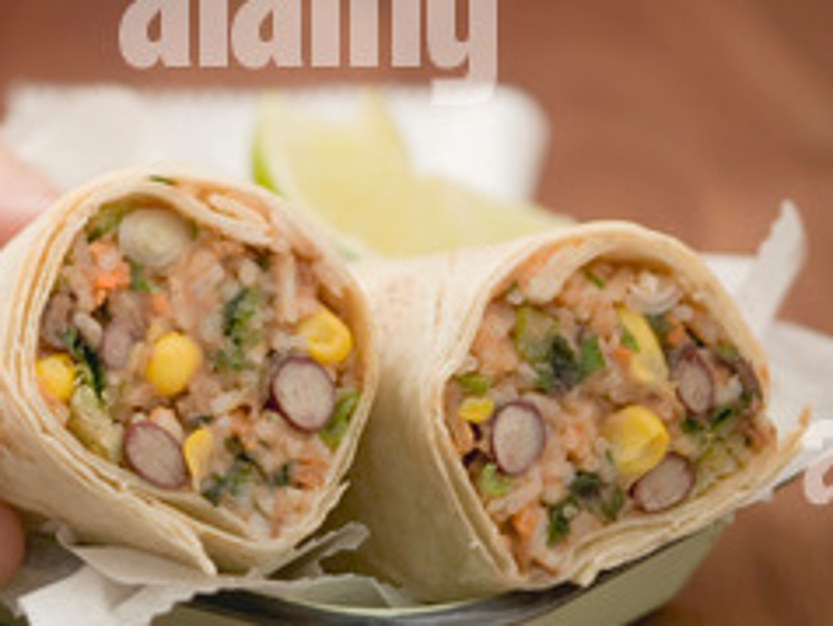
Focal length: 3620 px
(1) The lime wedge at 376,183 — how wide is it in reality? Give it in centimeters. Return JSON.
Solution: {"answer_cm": 2.7}
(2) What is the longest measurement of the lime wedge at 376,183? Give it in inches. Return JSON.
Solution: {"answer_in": 2.4}
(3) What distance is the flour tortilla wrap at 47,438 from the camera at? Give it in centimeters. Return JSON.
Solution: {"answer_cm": 55.9}
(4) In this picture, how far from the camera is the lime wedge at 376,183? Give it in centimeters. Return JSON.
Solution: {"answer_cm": 71.7}
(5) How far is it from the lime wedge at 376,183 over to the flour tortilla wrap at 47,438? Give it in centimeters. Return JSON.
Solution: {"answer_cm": 17.0}
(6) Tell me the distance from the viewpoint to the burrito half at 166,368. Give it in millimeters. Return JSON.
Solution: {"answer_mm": 578}
